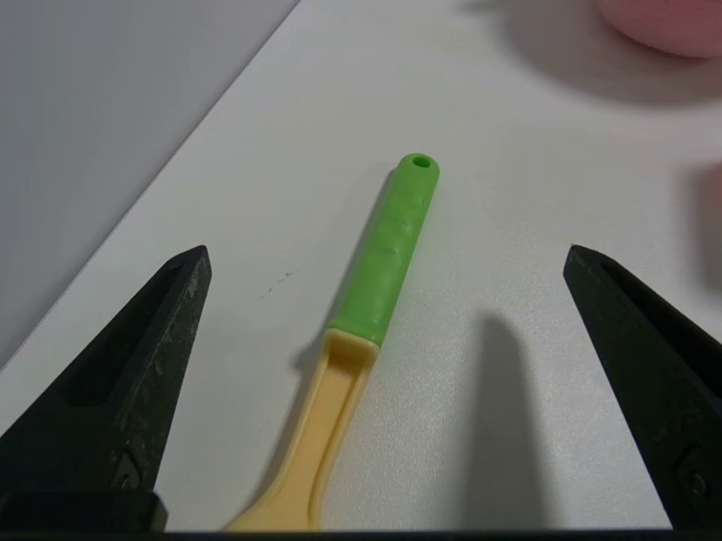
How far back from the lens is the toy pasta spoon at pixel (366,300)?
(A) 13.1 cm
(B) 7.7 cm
A
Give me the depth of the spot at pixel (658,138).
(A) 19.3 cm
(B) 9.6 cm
A
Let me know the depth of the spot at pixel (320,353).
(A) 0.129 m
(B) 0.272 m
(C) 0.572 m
A
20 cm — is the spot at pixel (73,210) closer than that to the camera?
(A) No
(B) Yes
B
